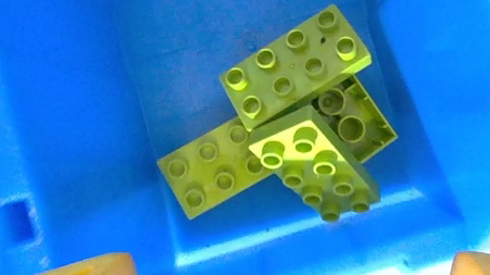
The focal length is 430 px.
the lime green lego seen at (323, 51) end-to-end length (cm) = 6.2
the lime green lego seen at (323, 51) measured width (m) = 0.030
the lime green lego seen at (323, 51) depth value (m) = 0.189
